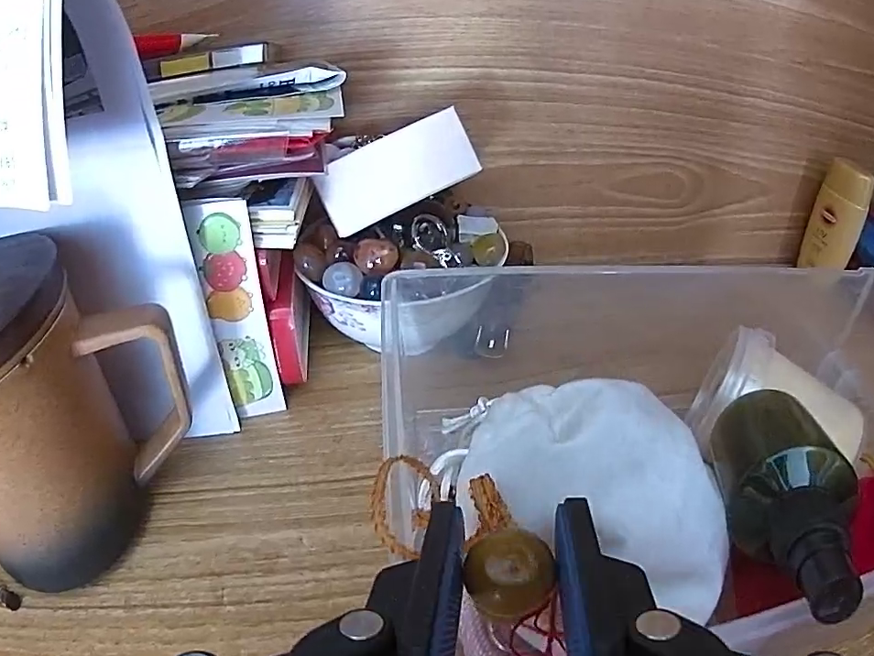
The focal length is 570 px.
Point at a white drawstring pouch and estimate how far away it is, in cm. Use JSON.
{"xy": [603, 442], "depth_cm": 14.3}
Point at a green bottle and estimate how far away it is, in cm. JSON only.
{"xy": [791, 488], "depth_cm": 13.6}
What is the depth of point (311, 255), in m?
0.245
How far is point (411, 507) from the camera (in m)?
0.137
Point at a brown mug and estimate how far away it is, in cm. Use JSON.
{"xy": [38, 442], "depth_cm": 13.0}
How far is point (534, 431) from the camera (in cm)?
15.0
